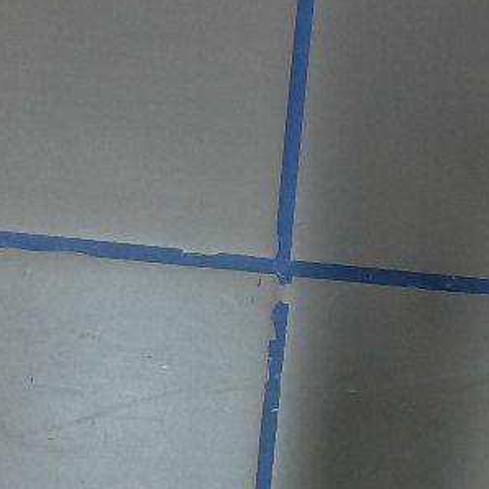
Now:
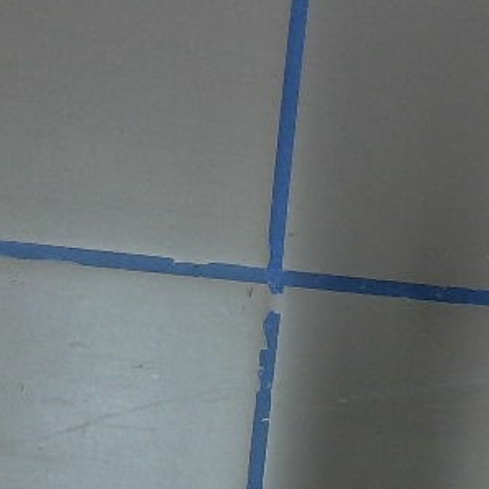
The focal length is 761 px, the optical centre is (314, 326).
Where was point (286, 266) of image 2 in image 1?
[294, 256]
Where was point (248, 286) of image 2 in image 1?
[257, 276]
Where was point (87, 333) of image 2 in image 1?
[97, 325]
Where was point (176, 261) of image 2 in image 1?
[185, 252]
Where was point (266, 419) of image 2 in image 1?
[275, 409]
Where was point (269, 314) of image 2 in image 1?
[278, 304]
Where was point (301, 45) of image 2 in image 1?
[308, 34]
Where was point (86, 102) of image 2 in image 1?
[94, 93]
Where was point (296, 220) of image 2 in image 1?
[304, 210]
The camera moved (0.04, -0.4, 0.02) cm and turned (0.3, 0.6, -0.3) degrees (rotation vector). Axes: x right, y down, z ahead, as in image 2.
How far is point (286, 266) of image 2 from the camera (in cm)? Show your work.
Same point in image 1: (294, 256)
Lens distortion: small
Without the rotation = (294, 256) rotated by (-0.3, -0.6, 0.3) degrees = (286, 260)
Disparity in y = 260 − 266 = -6 px, too small to triangulate
Depth ≈ 47.1 cm
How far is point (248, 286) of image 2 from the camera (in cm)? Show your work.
Same point in image 1: (257, 276)
Lens distortion: small
Without the rotation = (257, 276) rotated by (-0.3, -0.6, 0.3) degrees = (249, 280)
Disparity in y = 280 − 286 = -6 px, too small to triangulate
Depth ≈ 47.1 cm
